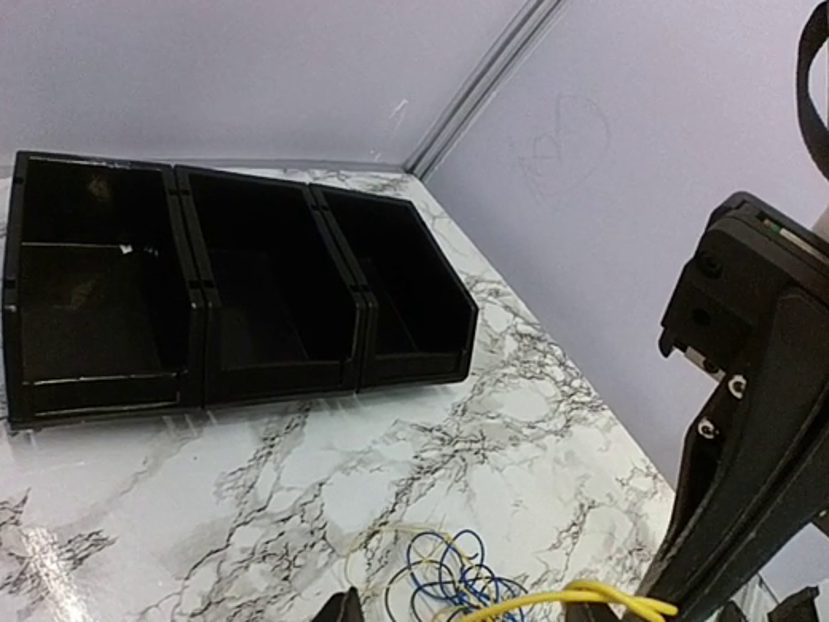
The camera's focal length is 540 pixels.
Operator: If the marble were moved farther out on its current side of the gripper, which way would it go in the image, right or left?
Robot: left
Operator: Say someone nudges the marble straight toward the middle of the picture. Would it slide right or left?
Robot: right
